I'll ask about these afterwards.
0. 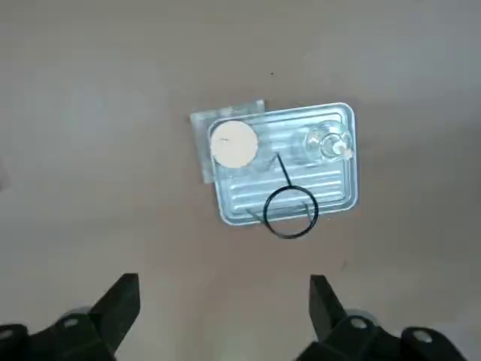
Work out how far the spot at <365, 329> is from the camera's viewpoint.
0.092 m
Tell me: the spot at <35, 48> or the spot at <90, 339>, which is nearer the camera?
the spot at <90, 339>
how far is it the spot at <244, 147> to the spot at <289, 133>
0.085 m
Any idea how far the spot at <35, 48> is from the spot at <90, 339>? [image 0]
0.562 m
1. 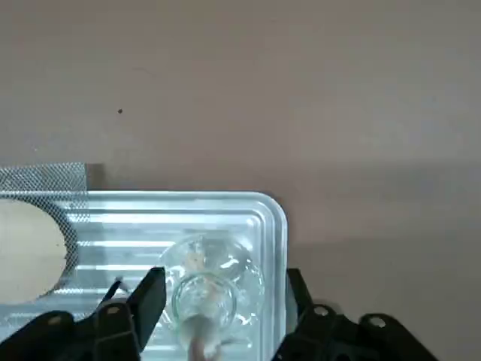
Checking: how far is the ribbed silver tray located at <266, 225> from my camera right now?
0.235 m
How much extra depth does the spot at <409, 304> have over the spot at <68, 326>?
0.148 m
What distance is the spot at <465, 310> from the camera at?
0.248 m
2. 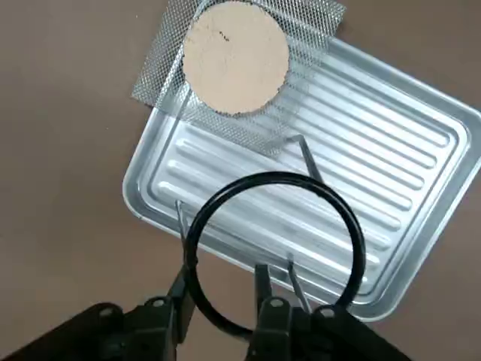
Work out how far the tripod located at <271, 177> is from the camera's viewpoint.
0.140 m
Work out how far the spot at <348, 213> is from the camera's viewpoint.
0.141 m
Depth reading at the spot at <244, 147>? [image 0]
0.515 m
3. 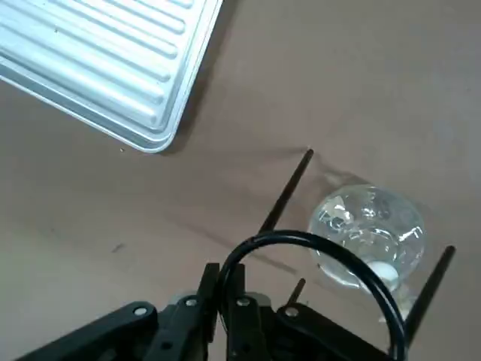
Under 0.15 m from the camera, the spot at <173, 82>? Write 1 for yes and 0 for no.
0
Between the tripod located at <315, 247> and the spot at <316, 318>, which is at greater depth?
the tripod located at <315, 247>
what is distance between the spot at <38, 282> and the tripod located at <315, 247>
0.387 m
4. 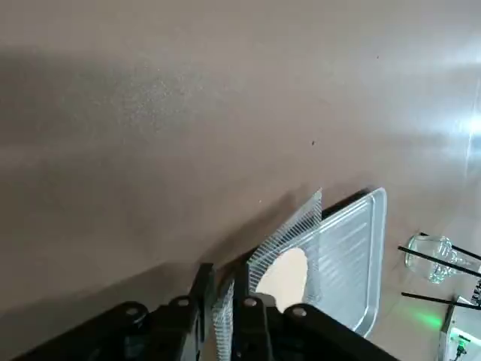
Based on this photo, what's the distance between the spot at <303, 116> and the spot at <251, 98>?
0.059 m
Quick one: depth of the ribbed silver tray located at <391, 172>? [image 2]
0.246 m
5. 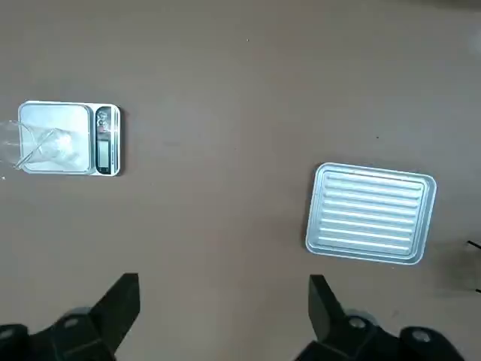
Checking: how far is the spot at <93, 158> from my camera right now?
0.613 m
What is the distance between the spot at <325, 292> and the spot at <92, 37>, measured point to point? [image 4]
0.291 m
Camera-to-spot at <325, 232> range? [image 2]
0.255 m
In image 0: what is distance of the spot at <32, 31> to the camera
0.472 m
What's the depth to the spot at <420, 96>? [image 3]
0.210 m
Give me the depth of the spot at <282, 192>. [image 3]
0.251 m
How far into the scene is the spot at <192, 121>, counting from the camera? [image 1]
0.232 m
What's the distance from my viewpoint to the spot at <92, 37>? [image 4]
0.121 m
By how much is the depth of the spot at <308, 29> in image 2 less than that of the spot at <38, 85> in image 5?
0.383 m
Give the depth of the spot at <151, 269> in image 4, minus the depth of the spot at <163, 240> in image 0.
-0.411 m
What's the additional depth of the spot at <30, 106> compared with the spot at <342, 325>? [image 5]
0.503 m
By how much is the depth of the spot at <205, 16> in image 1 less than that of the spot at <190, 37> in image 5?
0.370 m
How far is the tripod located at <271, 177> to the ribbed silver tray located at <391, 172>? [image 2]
0.155 m
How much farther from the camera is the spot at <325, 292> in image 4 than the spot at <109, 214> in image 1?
0.067 m
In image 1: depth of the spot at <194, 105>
0.231 m
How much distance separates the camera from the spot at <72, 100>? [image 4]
0.120 m
